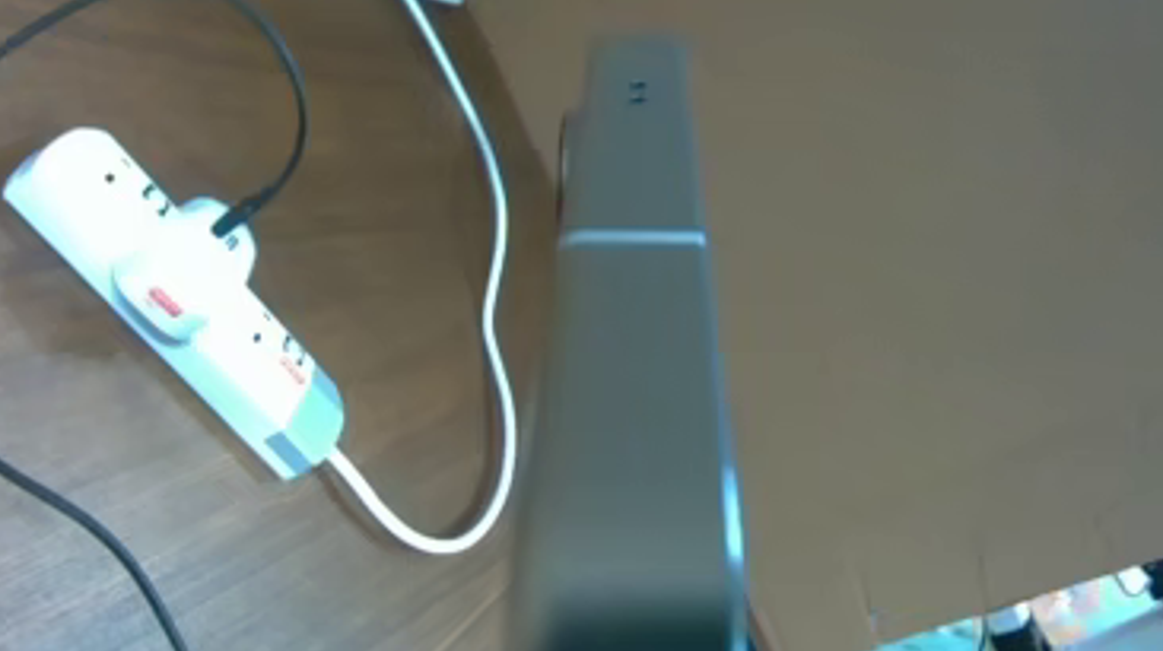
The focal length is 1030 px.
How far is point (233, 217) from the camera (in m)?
0.506
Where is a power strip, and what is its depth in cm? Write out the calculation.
Position in the image: (166, 271)
Endpoints: (55, 144), (341, 430)
Span in the image = √((341 - 55)² + (430 - 144)²) = 404 px
Actual span ≈ 20.3 cm
Distance from the camera = focal length · actual span / span in the image = 1030 · 20.3 / 404 = 51.8 cm
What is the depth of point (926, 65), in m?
0.871
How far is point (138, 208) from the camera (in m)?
0.501
